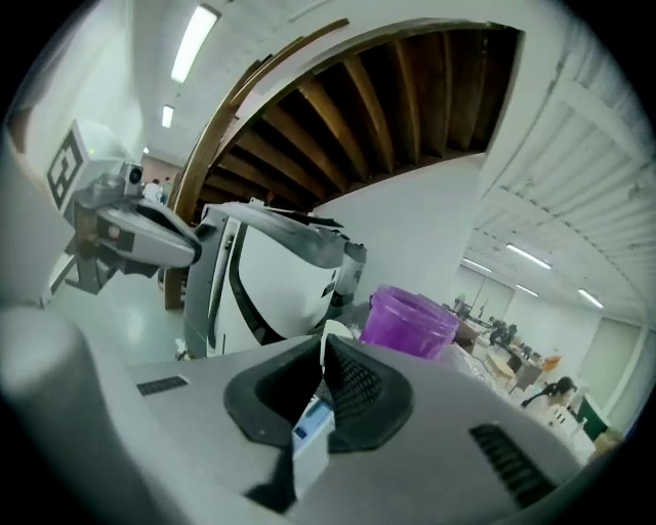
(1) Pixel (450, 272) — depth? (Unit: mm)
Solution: 1349 millimeters
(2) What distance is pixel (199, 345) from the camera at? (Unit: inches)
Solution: 21.5 inches
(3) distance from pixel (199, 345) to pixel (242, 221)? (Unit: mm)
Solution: 618 millimeters
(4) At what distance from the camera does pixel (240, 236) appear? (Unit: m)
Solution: 0.486 meters
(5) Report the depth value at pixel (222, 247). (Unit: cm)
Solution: 50.8 centimeters
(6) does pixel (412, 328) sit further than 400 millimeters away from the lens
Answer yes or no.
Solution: No
